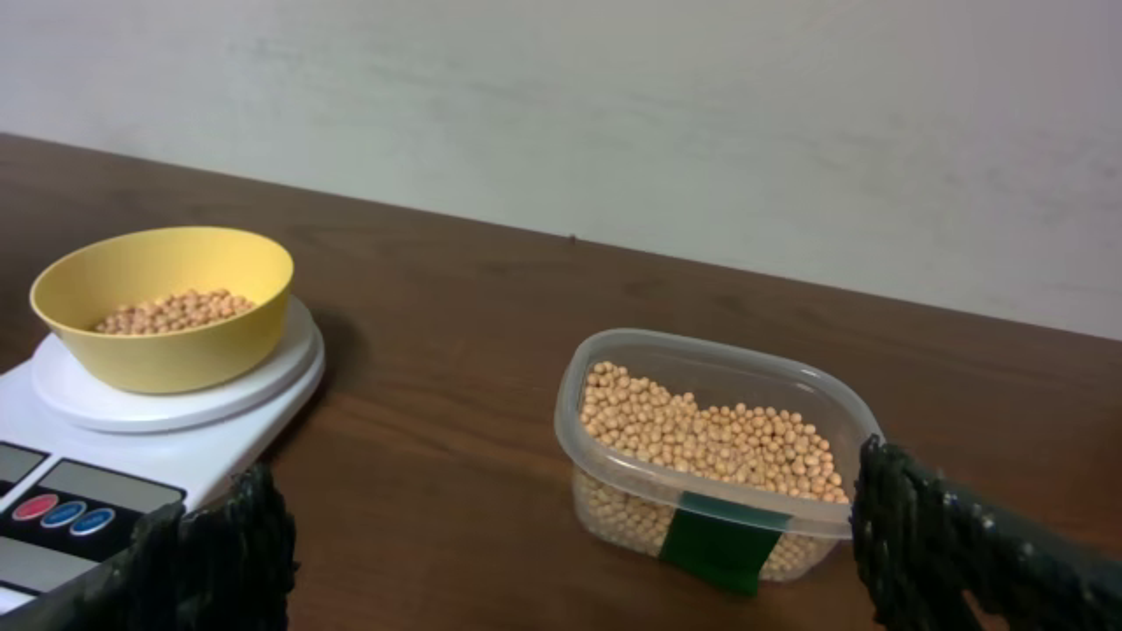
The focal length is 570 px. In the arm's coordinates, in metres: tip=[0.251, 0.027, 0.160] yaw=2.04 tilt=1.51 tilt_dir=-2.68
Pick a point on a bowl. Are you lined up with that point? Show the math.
Bowl: pixel (142, 265)
Where the gripper would land if lowered straight down: below the image
Gap right in the image ≈ -0.236 m
Gap up in the image ≈ 0.240 m
Image right, in the arm's axes = (cos(yaw), sin(yaw)) = (cos(2.04), sin(2.04)) = (-0.452, 0.892)
Image up, in the arm's axes = (-sin(yaw), cos(yaw)) = (-0.892, -0.452)
Move = gap right * image right + gap up * image up = -0.236 * (-0.452, 0.892) + 0.240 * (-0.892, -0.452) = (-0.107, -0.319) m
Target = tip + move = (0.251, 0.027) + (-0.107, -0.319) = (0.144, -0.292) m
Length of the move = sqrt((-0.107)^2 + (-0.319)^2) = 0.336 m
Lined up (within 0.02 m)? 0.336 >= 0.02, so no
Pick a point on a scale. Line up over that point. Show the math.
Scale: pixel (111, 453)
Where the gripper would land if lowered straight down: below the image
Gap right in the image ≈ -0.199 m
Gap up in the image ≈ 0.140 m
Image right, in the arm's axes = (cos(yaw), sin(yaw)) = (cos(2.04), sin(2.04)) = (-0.452, 0.892)
Image up, in the arm's axes = (-sin(yaw), cos(yaw)) = (-0.892, -0.452)
Move = gap right * image right + gap up * image up = -0.199 * (-0.452, 0.892) + 0.140 * (-0.892, -0.452) = (-0.035, -0.241) m
Target = tip + move = (0.251, 0.027) + (-0.035, -0.241) = (0.216, -0.214) m
Length of the move = sqrt((-0.035)^2 + (-0.241)^2) = 0.244 m
Lined up before the move (within 0.02 m)? 0.244 >= 0.02, so no
